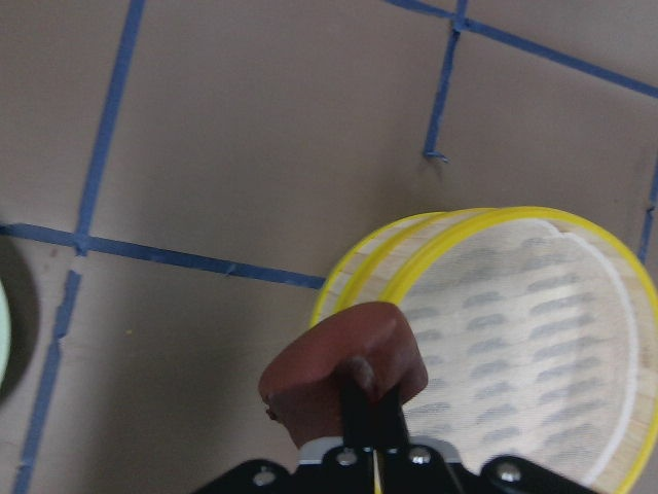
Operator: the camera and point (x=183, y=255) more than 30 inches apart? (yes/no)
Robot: no
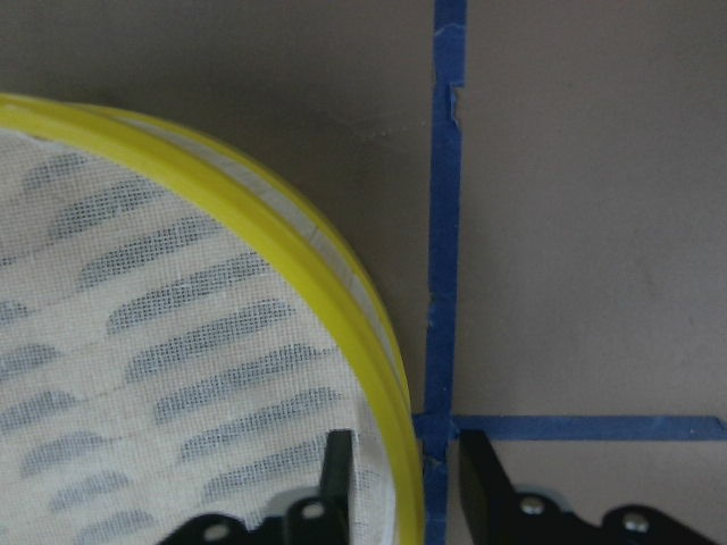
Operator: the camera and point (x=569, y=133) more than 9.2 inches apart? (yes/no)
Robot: no
